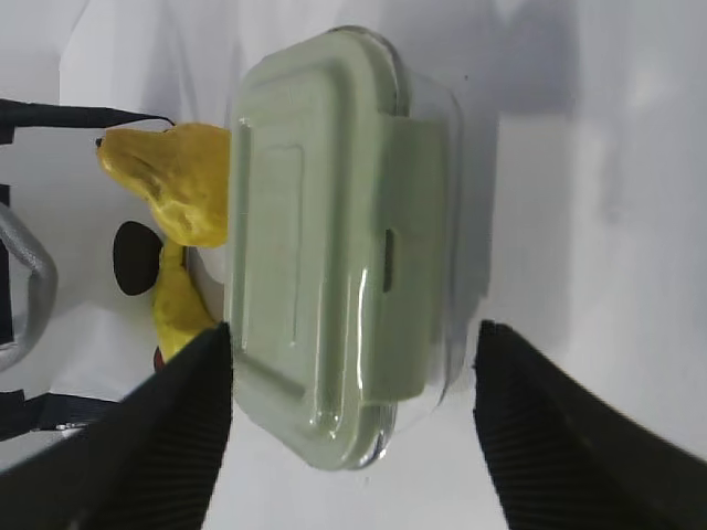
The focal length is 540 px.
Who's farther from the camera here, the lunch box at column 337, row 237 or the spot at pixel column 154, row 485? The more distant is the lunch box at column 337, row 237.
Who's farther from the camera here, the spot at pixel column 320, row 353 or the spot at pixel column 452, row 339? The more distant is the spot at pixel column 452, row 339.
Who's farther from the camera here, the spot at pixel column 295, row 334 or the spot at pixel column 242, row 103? The more distant is the spot at pixel column 242, row 103.
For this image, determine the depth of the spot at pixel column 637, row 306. About 15.1 cm.
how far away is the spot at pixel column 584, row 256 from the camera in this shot The spot at pixel column 584, row 256 sits about 16.3 cm away.
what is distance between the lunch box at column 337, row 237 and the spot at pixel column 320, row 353 It comes to 3.7 cm.
